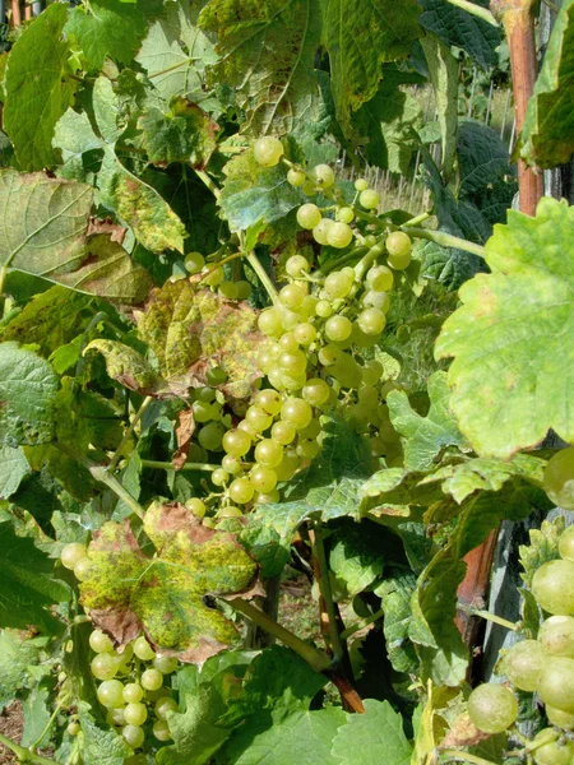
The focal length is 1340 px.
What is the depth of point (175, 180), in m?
0.741
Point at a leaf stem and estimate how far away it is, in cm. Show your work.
Position in the image: (283, 635)
Opposite edges: (232, 599), (328, 667)
Size in pixels = sqrt((328 - 232)^2 + (667 - 599)^2) = 118 px
Real size ≈ 5.7 cm
Depth = focal length * real size / size in pixels = 1340 * 5.7 / 118 = 64.7 cm
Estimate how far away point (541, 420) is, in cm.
44.6
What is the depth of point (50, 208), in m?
0.672
